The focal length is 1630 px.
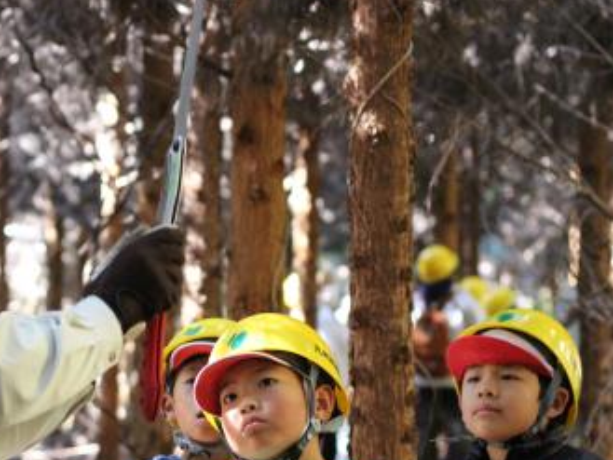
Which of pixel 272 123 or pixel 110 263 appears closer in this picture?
pixel 110 263

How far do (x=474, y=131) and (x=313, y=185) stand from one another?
4058 mm

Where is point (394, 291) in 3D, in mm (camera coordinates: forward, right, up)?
(6352, 338, -238)

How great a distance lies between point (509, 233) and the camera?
114ft

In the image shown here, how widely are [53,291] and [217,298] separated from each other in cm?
998

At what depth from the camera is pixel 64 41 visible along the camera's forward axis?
38.0 feet

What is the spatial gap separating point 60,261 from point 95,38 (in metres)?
8.94

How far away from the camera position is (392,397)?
252 inches

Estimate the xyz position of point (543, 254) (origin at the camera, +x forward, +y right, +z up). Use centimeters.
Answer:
(2426, 346, -36)

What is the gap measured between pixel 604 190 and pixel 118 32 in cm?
567

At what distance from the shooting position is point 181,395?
5183 millimetres

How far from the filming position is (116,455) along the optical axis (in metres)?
14.8

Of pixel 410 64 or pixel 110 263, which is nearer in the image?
pixel 110 263

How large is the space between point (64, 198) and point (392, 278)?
17109 mm

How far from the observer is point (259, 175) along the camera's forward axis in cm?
913

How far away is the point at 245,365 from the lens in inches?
172

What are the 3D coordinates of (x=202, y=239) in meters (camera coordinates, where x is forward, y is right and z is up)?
(10.14, -0.65, -0.06)

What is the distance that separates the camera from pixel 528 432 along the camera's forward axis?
506 cm

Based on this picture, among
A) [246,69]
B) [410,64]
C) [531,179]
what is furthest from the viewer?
[531,179]

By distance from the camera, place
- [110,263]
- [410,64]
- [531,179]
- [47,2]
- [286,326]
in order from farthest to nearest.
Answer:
[531,179] → [47,2] → [410,64] → [286,326] → [110,263]

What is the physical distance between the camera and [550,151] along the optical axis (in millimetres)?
11051

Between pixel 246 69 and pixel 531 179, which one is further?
pixel 531 179

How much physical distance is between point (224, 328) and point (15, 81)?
12120mm
